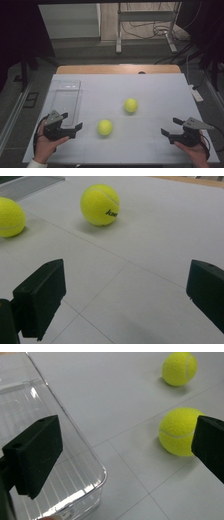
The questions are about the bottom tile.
What margin of depth does pixel x=0, y=383 have over pixel x=31, y=483 in centimetres? Answer in a sentence. Behind pixel x=31, y=483, at a greater camera distance, sits pixel x=0, y=383, by 20.5 centimeters.
What margin of depth does pixel x=178, y=362 have over pixel x=27, y=497 in centimetres? Answer in a sentence. Behind pixel x=27, y=497, at a greater camera distance, sits pixel x=178, y=362, by 11.6 centimeters.
What margin of depth does pixel x=43, y=401 have over pixel x=9, y=468 in centimetres? Answer in a sentence. Behind pixel x=9, y=468, at a greater camera distance, sits pixel x=43, y=401, by 18.5 centimeters.
Find the distance between pixel x=0, y=383 and pixel x=9, y=468. (in centimetres) Answer in a sentence. The estimated distance from pixel x=9, y=468 to pixel x=0, y=383 is 28.2 centimeters.
